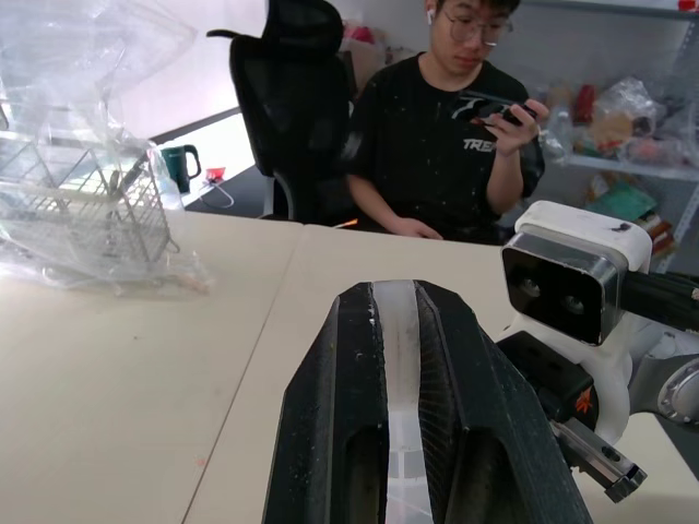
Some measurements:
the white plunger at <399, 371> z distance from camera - 0.09 m
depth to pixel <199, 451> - 0.32 m
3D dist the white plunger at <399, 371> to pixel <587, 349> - 0.12 m
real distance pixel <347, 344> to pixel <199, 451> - 0.30 m
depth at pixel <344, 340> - 0.07 m
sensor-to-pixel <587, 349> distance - 0.17 m
